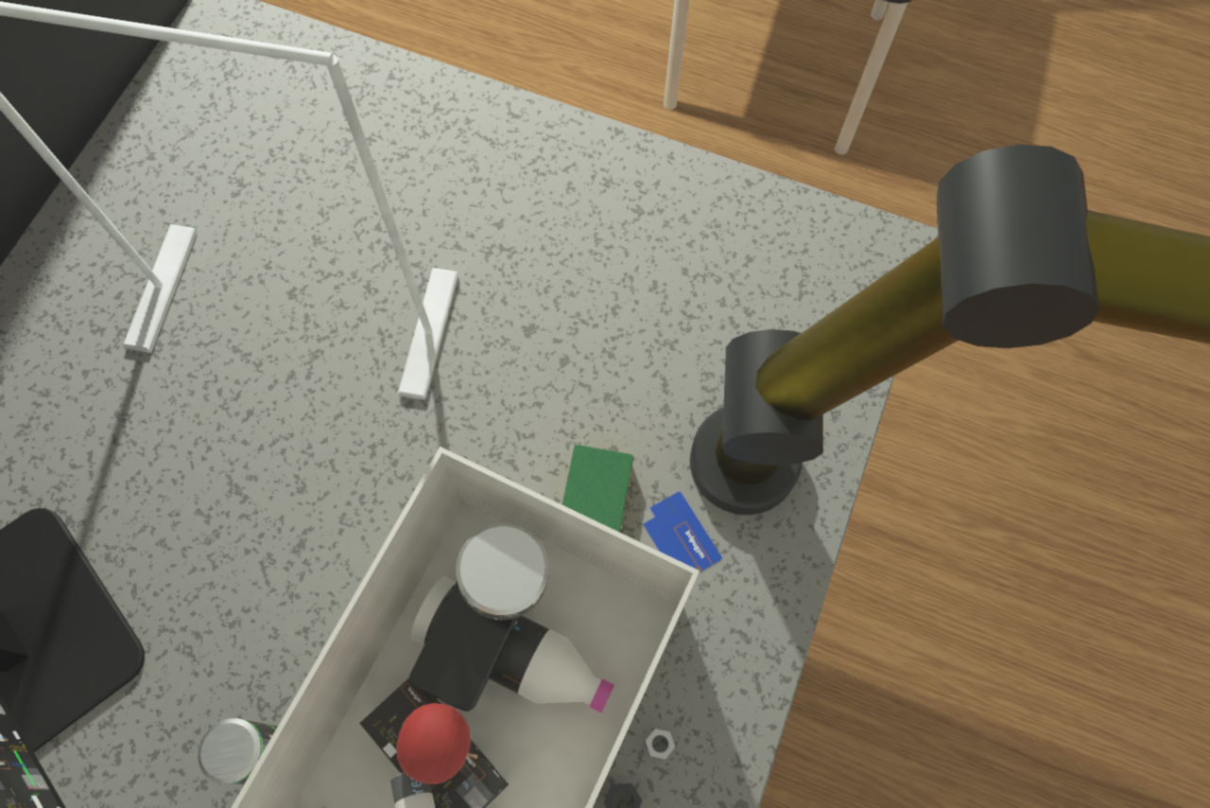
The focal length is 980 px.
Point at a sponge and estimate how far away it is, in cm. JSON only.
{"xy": [598, 484], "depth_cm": 102.9}
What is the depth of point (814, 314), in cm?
114.2
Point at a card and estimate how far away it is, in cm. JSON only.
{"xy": [680, 533], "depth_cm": 104.5}
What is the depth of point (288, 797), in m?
0.91
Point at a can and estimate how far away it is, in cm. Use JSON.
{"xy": [233, 749], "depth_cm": 83.5}
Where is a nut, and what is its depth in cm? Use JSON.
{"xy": [668, 740], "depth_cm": 95.7}
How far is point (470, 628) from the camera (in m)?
0.92
